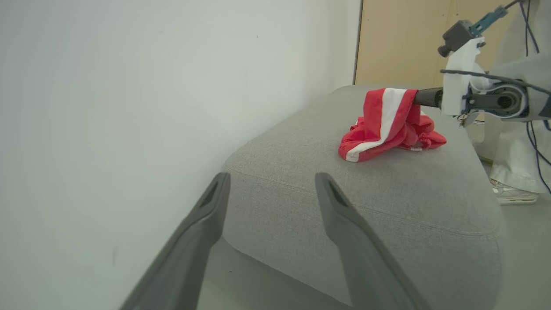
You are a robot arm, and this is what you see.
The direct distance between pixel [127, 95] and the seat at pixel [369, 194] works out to 18.4 in.
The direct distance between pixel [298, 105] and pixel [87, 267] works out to 35.3 in.
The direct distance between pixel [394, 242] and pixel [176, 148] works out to 18.9 in.
